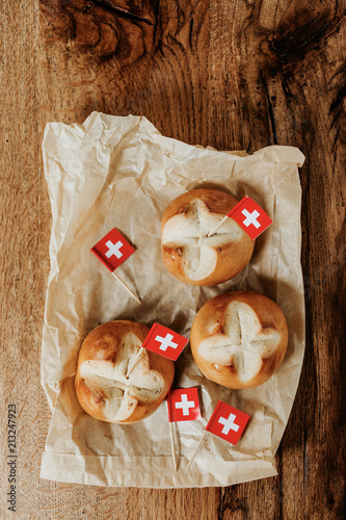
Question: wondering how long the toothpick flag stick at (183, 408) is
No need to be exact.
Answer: ~8 cm

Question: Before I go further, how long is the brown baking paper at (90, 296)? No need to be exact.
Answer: ~37 cm

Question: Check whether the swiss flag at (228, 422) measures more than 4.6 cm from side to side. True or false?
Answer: false

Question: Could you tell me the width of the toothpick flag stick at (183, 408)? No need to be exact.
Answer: ~3 cm

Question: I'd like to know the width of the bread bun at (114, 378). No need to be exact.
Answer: ~9 cm

